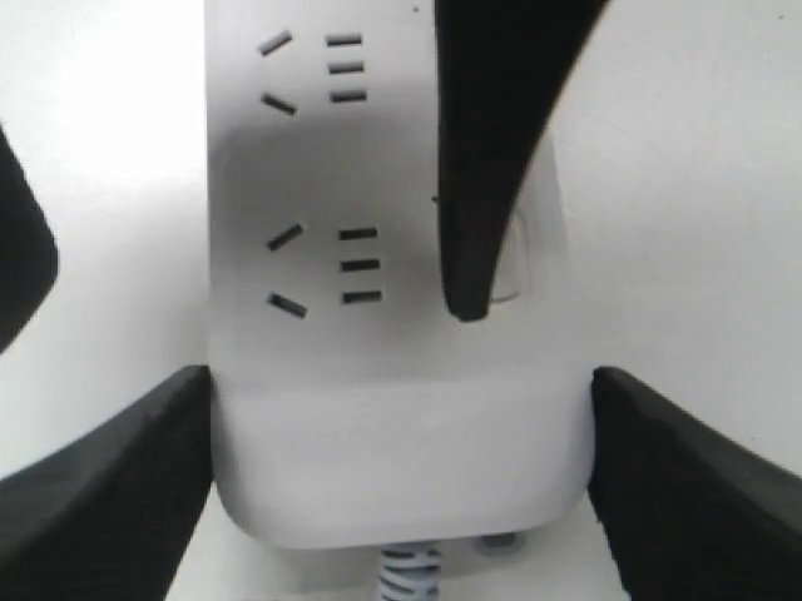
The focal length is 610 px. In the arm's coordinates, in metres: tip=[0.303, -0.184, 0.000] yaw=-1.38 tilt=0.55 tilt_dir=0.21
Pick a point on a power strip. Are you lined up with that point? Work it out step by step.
Power strip: pixel (401, 427)
Where the gripper would land: (407, 437)
Offset right in the picture ≈ -0.002 m
Offset up in the picture ≈ 0.002 m
Picture right, in the arm's axes = (cos(yaw), sin(yaw)) = (cos(-1.38), sin(-1.38)) = (0.190, -0.982)
Picture up, in the arm's axes = (-sin(yaw), cos(yaw)) = (0.982, 0.190)
Move = offset right × picture right + offset up × picture up = -0.002 × (0.190, -0.982) + 0.002 × (0.982, 0.190) = (0.002, 0.002) m
Goal = tip + move = (0.303, -0.184) + (0.002, 0.002) = (0.305, -0.182) m
Distance to move = √(0.002² + 0.002²) = 0.003 m
Lined up (within 0.02 m)? 0.003 < 0.02, so yes
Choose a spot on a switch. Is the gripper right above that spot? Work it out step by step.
Switch: pixel (516, 268)
Where the gripper would land: (407, 437)
Offset right in the picture ≈ 0.019 m
Offset up in the picture ≈ 0.031 m
Picture right, in the arm's axes = (cos(yaw), sin(yaw)) = (cos(-1.38), sin(-1.38)) = (0.190, -0.982)
Picture up, in the arm's axes = (-sin(yaw), cos(yaw)) = (0.982, 0.190)
Move = offset right × picture right + offset up × picture up = 0.019 × (0.190, -0.982) + 0.031 × (0.982, 0.190) = (0.034, -0.013) m
Goal = tip + move = (0.303, -0.184) + (0.034, -0.013) = (0.337, -0.197) m
Distance to move = √(0.034² + (-0.013)²) = 0.036 m
Lined up (within 0.02 m)? 0.036 ≥ 0.02, so no
